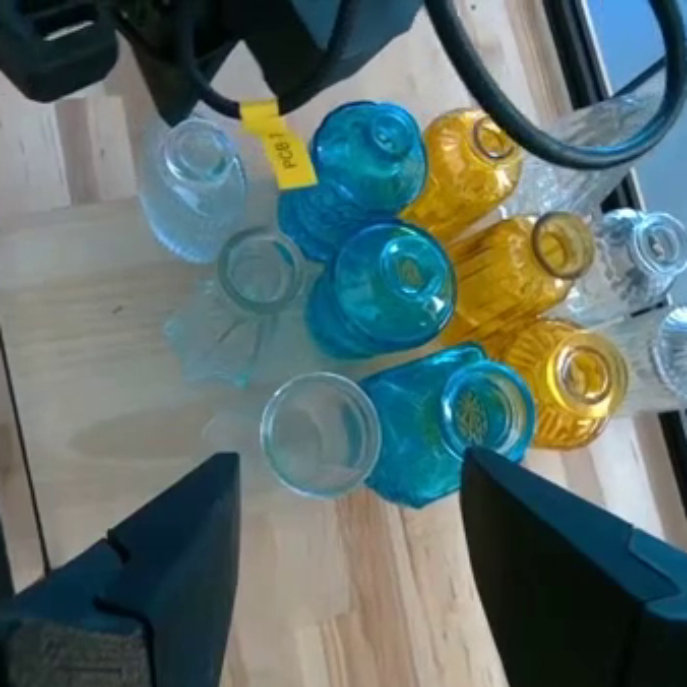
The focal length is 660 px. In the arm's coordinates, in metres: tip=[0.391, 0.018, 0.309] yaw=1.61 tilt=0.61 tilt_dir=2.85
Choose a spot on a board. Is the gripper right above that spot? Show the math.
Board: pixel (86, 448)
Where the gripper would land: (197, 500)
Error right in the picture ≈ -0.065 m
Error up in the picture ≈ 0.028 m
Picture right, in the arm's axes = (cos(yaw), sin(yaw)) = (cos(1.61), sin(1.61)) = (-0.039, 0.999)
Picture up, in the arm's axes = (-sin(yaw), cos(yaw)) = (-0.999, -0.039)
Move = error right * picture right + error up * picture up = -0.065 * (-0.039, 0.999) + 0.028 * (-0.999, -0.039) = (-0.025, -0.066) m
New position = tip + move = (0.391, 0.018) + (-0.025, -0.066) = (0.366, -0.048) m
Length of the move = sqrt((-0.025)^2 + (-0.066)^2) = 0.071 m
Lined up (within 0.02 m)? 0.071 >= 0.02, so no
